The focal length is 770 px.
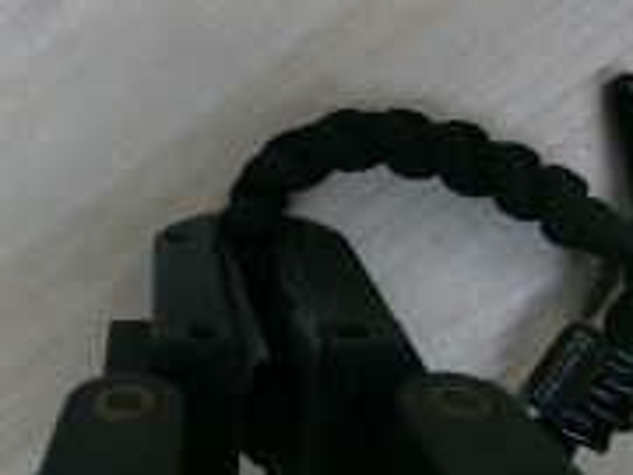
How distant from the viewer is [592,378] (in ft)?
0.380

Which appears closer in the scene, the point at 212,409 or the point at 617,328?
the point at 212,409

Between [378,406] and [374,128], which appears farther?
[374,128]

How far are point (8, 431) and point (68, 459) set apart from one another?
0.197 ft

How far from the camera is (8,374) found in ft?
0.362

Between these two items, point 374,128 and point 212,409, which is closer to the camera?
point 212,409

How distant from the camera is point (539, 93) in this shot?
0.362ft

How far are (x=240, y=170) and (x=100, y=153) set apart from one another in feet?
0.065

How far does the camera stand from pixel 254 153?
4.17 inches

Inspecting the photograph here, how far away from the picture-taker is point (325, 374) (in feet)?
0.249

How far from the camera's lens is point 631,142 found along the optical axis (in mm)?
111

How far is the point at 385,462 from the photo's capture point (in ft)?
0.255

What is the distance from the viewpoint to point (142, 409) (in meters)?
0.069

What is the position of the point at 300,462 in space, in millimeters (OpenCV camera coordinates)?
(-2, 23, 80)

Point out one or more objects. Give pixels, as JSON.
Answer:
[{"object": "black braided bracelet", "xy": [437, 156]}]

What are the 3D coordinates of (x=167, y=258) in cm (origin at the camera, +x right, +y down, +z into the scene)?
(-1.8, 0.2, 8.8)

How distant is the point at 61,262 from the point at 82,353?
0.015 metres

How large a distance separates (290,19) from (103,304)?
0.158ft
